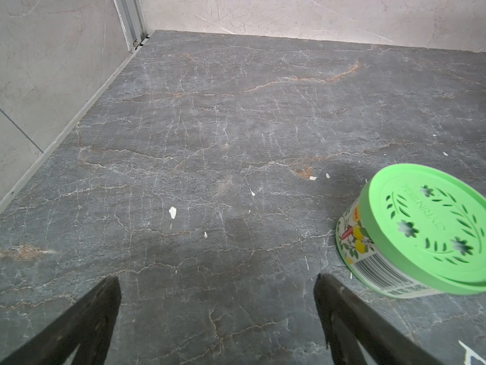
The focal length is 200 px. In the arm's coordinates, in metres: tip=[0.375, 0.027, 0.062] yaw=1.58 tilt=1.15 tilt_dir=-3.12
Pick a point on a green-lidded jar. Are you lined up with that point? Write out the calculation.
Green-lidded jar: pixel (432, 230)
Where the gripper would land if lowered straight down: (220, 307)
Gap right in the image ≈ 0.113 m
Gap up in the image ≈ 0.025 m
Image right, in the arm's axes = (cos(yaw), sin(yaw)) = (cos(1.58), sin(1.58)) = (-0.009, 1.000)
Image up, in the arm's axes = (-sin(yaw), cos(yaw)) = (-1.000, -0.009)
Move = gap right · image right + gap up · image up = 0.113 · (-0.009, 1.000) + 0.025 · (-1.000, -0.009) = (-0.026, 0.113) m
Target = tip + move = (0.375, 0.027) + (-0.026, 0.113) = (0.349, 0.140) m
Length of the move = √((-0.026)² + 0.113²) = 0.116 m
Lined up (within 0.02 m)? 0.116 ≥ 0.02, so no
